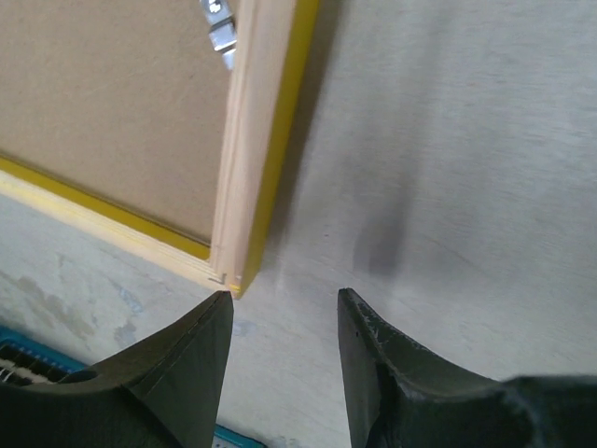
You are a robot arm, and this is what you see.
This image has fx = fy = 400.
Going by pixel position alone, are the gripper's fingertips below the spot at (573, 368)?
No.
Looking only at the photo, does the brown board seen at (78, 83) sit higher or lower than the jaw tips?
Higher.
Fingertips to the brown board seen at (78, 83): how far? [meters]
0.114 m.
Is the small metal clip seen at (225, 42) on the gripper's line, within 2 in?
No.
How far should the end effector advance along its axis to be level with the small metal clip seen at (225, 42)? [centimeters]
4.4 cm.
